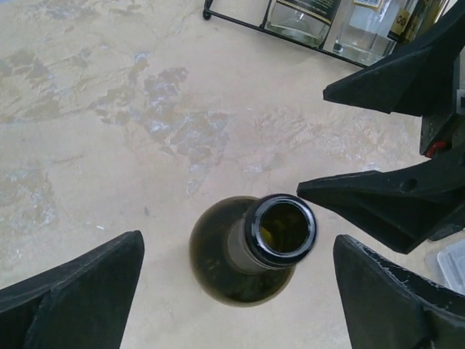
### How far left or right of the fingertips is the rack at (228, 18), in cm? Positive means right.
-3.0

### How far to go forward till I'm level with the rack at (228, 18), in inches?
16.0

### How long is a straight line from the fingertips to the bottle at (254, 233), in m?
0.020

